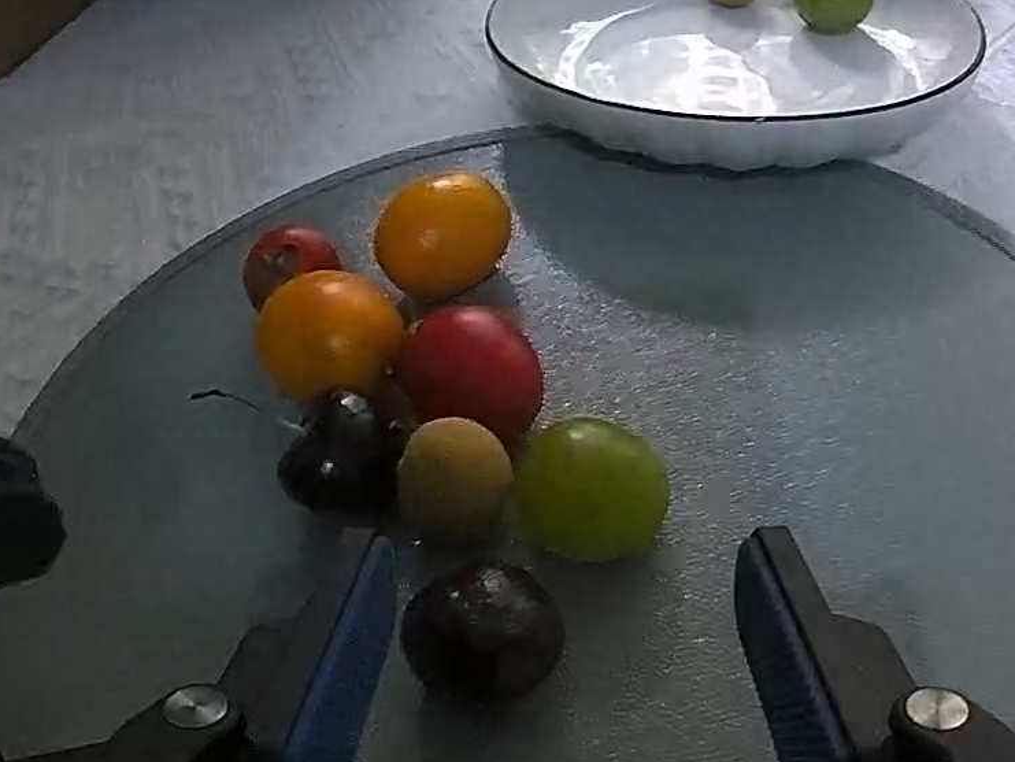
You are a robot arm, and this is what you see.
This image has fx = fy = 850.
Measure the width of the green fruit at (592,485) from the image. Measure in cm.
3.0 centimetres.

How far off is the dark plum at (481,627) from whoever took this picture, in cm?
13.7 centimetres.

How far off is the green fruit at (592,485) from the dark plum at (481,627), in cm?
3.5 centimetres.

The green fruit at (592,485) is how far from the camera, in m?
0.156 metres.

